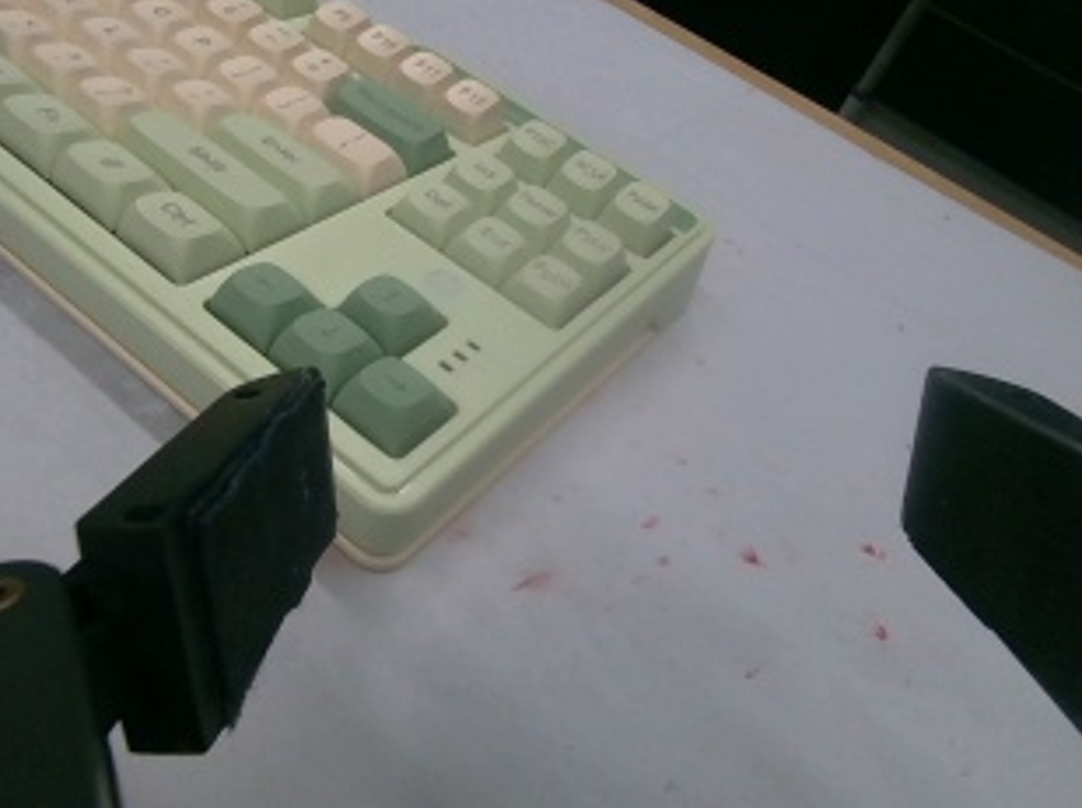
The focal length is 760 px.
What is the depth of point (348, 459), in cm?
15.0
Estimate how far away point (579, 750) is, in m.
0.146
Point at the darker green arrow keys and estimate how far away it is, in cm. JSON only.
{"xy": [330, 341], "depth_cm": 15.8}
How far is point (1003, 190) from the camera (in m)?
1.506
